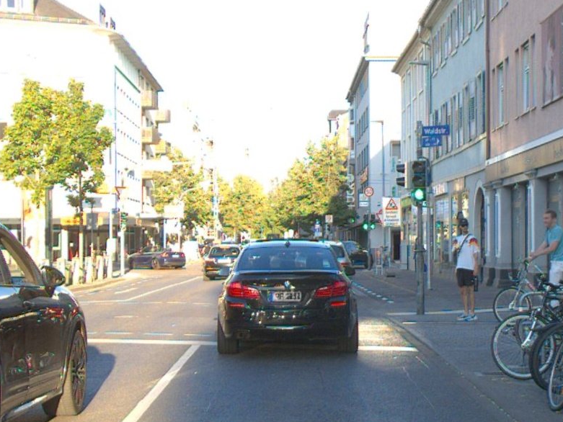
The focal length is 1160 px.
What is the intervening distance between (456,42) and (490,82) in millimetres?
8547

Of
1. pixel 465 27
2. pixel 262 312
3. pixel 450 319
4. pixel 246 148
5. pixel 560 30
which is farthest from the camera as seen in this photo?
pixel 246 148

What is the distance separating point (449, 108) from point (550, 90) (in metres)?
18.1

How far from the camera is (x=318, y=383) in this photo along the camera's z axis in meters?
12.3

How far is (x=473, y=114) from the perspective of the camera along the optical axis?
41.2 meters

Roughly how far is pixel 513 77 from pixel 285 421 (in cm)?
2588

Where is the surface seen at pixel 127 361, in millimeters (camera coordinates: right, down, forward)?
(-1931, 1810, 14687)

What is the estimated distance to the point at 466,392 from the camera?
37.9 feet

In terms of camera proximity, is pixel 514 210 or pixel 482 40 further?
pixel 482 40

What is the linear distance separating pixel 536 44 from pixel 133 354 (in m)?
18.7

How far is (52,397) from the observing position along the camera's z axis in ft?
30.4

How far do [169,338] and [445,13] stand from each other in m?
33.8

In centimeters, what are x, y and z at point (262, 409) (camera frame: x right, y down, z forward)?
(-16, 171, 1049)

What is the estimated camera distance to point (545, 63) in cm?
2979

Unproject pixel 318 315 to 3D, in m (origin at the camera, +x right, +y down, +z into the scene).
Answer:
(0.47, 1.23, 14.43)

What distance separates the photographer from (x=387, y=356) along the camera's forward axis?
1493cm

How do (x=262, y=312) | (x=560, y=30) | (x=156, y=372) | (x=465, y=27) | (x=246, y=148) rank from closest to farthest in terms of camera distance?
1. (x=156, y=372)
2. (x=262, y=312)
3. (x=560, y=30)
4. (x=465, y=27)
5. (x=246, y=148)

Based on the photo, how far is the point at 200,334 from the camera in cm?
1863

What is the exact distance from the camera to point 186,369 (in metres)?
13.7

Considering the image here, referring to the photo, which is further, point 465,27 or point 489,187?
point 465,27

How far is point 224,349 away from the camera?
15.2m

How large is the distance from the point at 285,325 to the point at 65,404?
5.07m

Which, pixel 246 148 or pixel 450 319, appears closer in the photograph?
pixel 450 319
